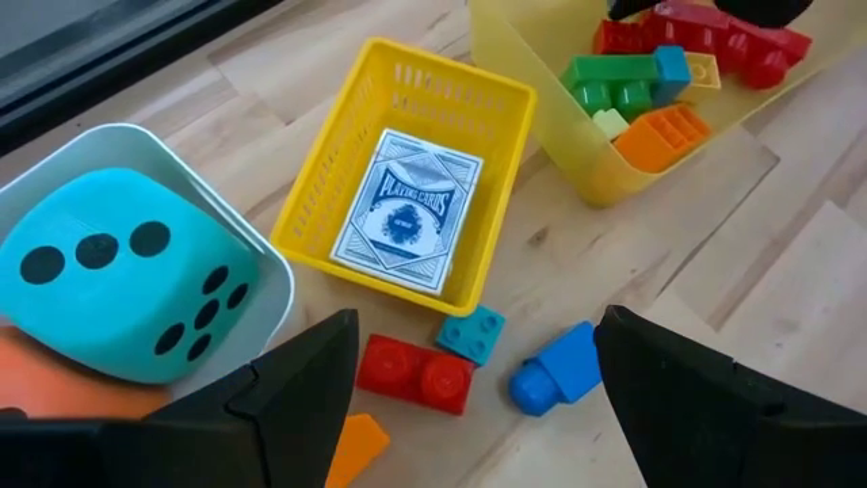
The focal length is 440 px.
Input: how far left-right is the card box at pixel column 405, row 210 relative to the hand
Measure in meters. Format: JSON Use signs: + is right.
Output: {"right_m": -0.029}
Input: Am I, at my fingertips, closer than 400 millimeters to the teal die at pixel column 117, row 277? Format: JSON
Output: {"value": true}
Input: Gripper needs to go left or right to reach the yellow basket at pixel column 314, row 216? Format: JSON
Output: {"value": "left"}
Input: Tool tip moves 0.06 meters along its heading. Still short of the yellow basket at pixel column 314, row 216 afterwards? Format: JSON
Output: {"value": true}
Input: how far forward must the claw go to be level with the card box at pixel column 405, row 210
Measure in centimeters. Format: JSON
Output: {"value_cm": 15.2}
